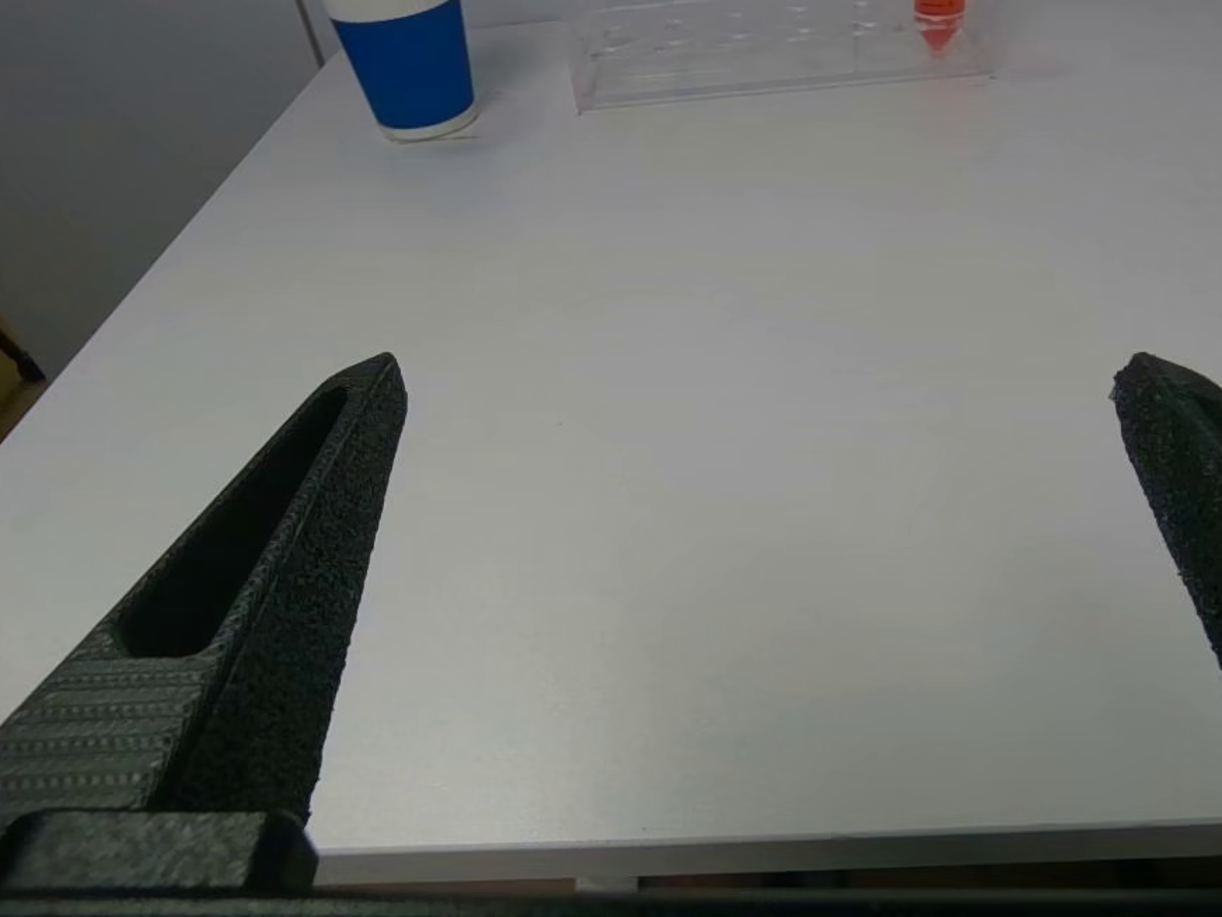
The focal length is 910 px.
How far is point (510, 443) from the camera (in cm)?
31.8
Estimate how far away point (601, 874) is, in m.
0.213
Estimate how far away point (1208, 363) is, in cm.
31.2
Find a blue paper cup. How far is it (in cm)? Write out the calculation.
Position in the image: (394, 10)
Opposite edges: (343, 48), (465, 32)
Span in the image = sqrt((465 - 343)**2 + (48 - 32)**2) = 123 px
Physical span ~ 6.7 cm
Distance from the camera = focal length * physical span / span in the image = 910 * 6.7 / 123 = 49.6 cm
